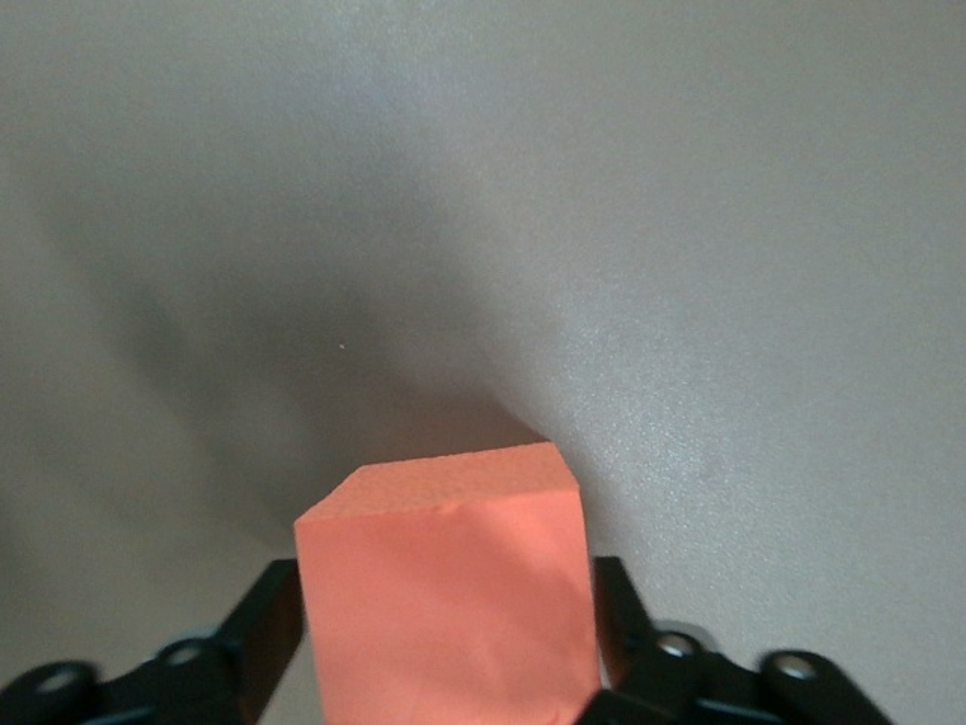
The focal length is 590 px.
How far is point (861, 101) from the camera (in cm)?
17.0
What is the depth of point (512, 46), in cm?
17.2
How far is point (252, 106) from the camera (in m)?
0.174
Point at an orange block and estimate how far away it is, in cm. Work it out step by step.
Position in the image: (444, 567)
Edges: (308, 615), (587, 579)
Span in the image = sqrt((587 - 308)^2 + (615 - 579)^2) = 281 px
True span ≈ 5.7 cm
Depth = focal length * true span / span in the image = 590 * 5.7 / 281 = 12.0 cm
